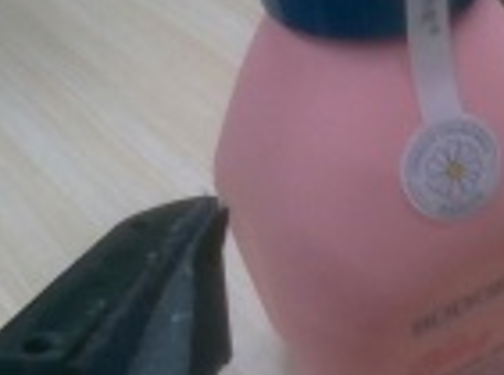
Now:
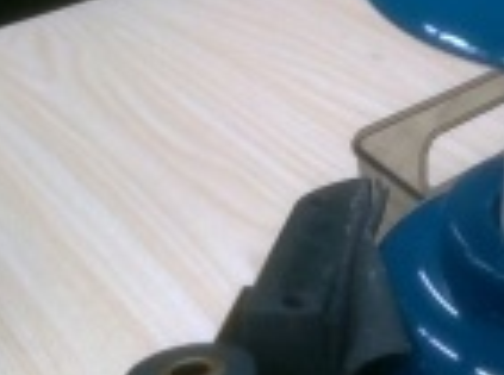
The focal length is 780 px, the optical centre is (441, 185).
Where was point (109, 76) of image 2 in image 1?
out of view
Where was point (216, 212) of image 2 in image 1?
out of view
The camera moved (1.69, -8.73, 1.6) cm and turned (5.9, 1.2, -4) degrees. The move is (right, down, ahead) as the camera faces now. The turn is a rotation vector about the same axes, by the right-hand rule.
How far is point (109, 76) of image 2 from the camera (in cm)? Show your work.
Same point in image 1: out of view, so can't triangulate
Depth by eye ≈ 44.5 cm
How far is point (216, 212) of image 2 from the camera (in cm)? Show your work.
Same point in image 1: out of view, so can't triangulate
Depth by eye ≈ 35.7 cm
